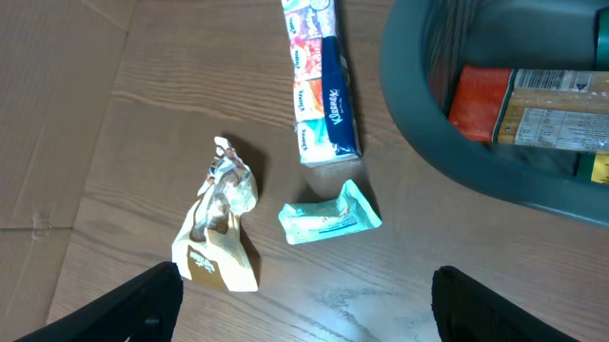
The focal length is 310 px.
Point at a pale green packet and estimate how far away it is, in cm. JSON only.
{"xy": [341, 217], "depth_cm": 36.7}
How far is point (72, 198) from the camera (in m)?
0.551
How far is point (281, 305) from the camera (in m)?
0.430
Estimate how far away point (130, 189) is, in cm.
53.6
